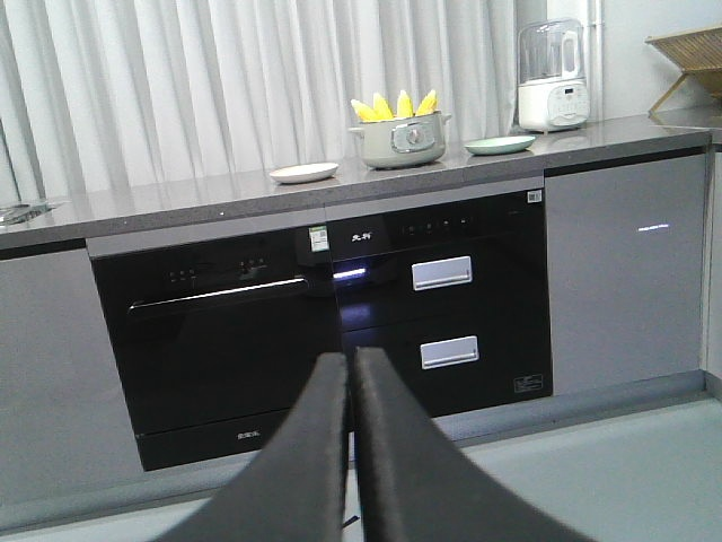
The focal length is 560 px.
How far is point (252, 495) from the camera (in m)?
0.069
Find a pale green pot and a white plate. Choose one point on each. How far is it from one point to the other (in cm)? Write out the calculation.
Pale green pot: at (402, 140), depth ≈ 150.3 cm
White plate: at (302, 173), depth ≈ 161.3 cm
Difference across the image ≈ 28.4 cm
Depth difference = 161.3 − 150.3 = 11.0 cm
Straight-line distance = √(difference across the image² + depth difference²) = √(28.4² + 11.0²) = 30.5 cm
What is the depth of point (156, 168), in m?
1.995
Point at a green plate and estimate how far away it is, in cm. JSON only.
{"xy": [500, 145], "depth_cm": 162.1}
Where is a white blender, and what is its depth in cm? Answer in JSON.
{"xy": [552, 76], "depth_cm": 194.3}
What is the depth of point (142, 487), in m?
1.562
